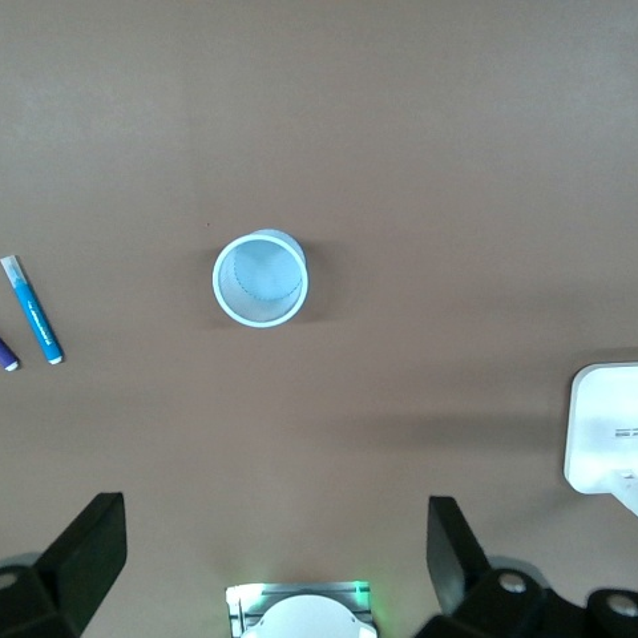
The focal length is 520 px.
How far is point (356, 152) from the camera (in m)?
0.546
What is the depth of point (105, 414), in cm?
63.3
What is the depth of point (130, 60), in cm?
52.4
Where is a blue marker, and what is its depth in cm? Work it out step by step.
Position in the image: (28, 302)
Edges: (8, 256), (57, 363)
Size in pixels = sqrt((57 - 8)^2 + (363 - 256)^2) = 118 px
Real size ≈ 13.3 cm
Depth = focal length * real size / size in pixels = 520 * 13.3 / 118 = 58.6 cm
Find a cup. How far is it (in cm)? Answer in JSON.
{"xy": [258, 271], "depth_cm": 57.2}
